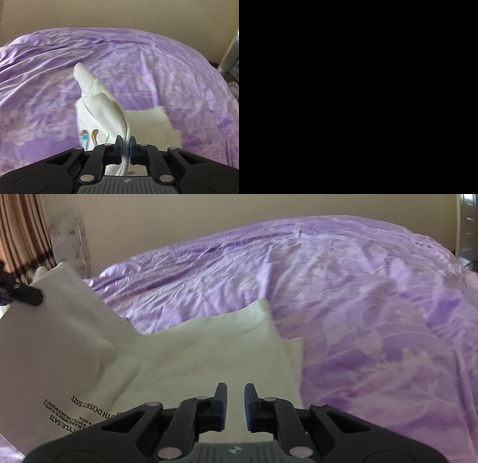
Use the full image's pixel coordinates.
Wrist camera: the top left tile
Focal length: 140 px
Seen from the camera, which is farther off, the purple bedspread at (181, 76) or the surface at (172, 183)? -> It's the purple bedspread at (181, 76).
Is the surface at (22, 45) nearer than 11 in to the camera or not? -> No
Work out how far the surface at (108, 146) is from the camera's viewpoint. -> I'd estimate 103 mm.
